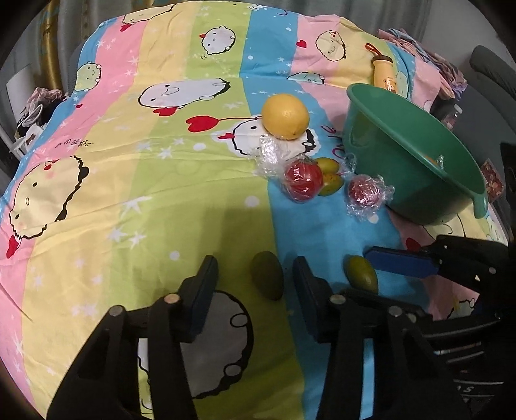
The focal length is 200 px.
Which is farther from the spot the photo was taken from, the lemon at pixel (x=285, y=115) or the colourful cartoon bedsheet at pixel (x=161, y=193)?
It would be the lemon.
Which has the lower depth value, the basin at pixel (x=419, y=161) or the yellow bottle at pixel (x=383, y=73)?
It's the basin.
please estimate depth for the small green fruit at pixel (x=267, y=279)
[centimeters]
Close to 11.4 cm.
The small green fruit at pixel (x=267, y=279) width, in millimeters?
It's about 20 mm across.
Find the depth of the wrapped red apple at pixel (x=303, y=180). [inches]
About 5.6 in.
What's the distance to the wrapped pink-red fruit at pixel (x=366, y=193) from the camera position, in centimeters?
I'd estimate 15.0 cm.
